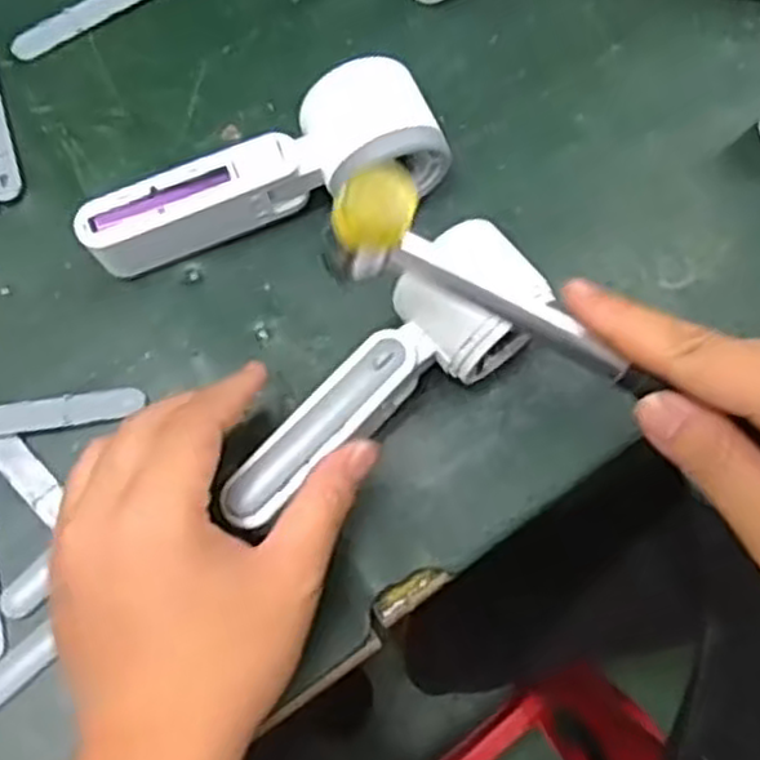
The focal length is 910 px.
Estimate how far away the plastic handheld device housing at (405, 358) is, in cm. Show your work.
Opposite edges: (512, 243), (248, 534)
True size ~ 17.0 cm
Size in the image = sqrt((512 - 248)**2 + (534 - 243)**2) = 393 px
Distance = focal length * true size / size in the image = 910 * 17.0 / 393 = 39.4 cm
